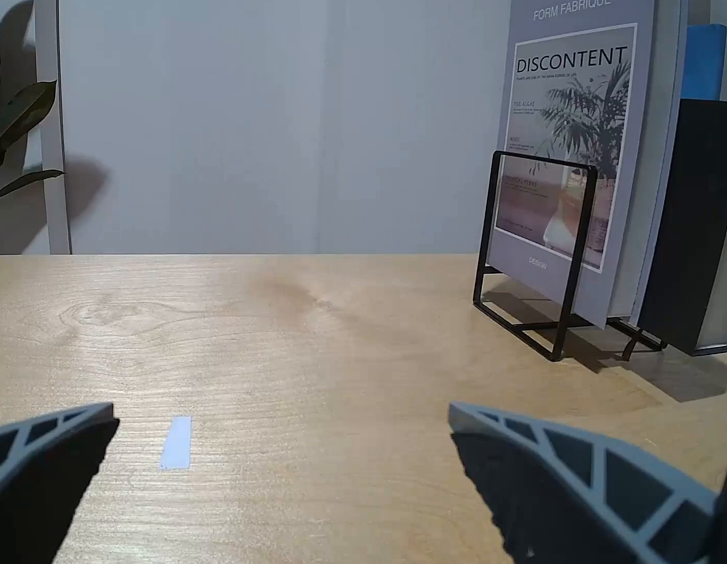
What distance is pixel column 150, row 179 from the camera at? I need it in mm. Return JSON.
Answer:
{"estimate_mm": 1440}
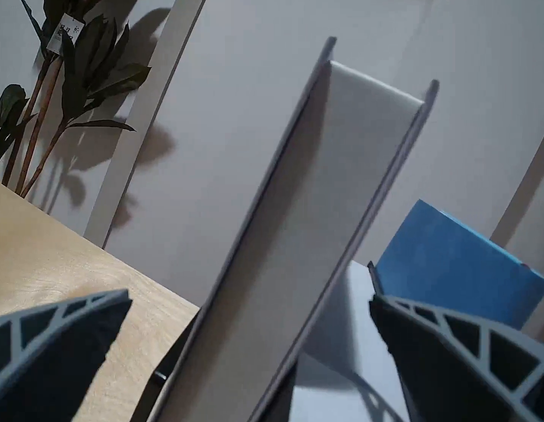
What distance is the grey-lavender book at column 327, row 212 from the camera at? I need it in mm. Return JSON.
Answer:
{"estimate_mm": 103}
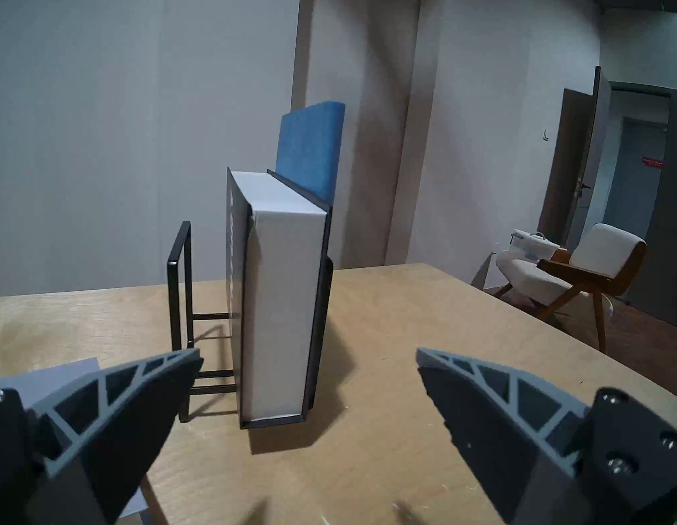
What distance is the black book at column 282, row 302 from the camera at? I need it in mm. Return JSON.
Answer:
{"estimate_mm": 186}
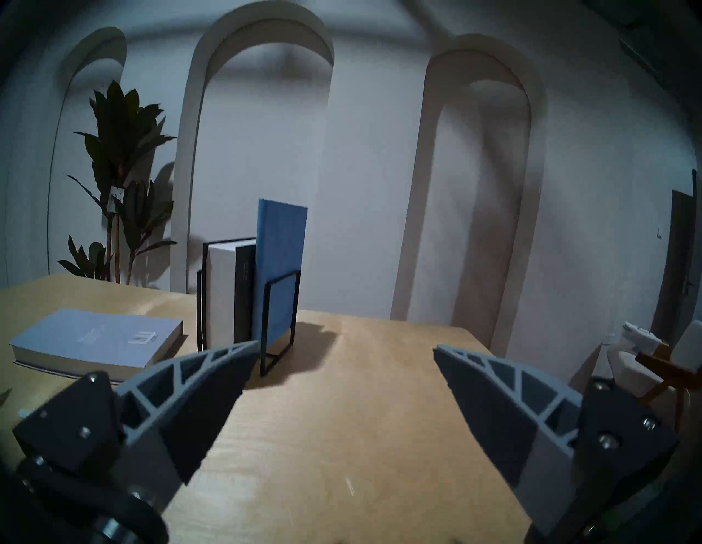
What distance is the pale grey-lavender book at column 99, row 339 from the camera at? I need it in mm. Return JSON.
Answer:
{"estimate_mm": 330}
